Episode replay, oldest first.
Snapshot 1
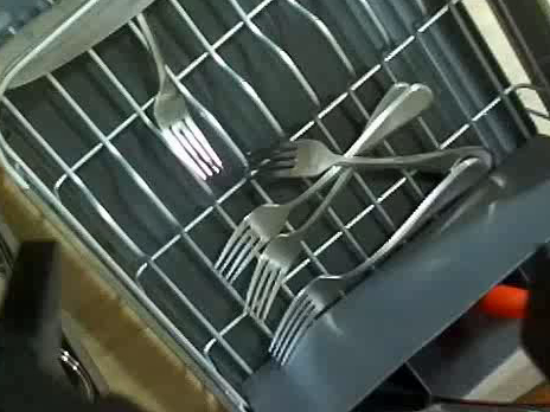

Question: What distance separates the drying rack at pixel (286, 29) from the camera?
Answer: about 0.591 metres

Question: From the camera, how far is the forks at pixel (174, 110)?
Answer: about 0.573 metres

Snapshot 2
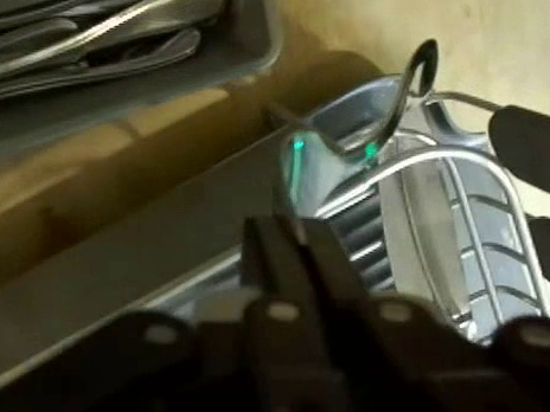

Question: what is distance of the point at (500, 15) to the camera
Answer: about 0.487 metres

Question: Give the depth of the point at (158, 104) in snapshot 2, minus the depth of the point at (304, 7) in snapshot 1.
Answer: -0.186 metres

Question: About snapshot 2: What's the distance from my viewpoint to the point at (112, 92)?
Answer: about 0.385 metres

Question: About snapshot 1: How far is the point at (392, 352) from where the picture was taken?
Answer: about 0.597 metres

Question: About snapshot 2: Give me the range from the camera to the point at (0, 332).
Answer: about 0.351 metres

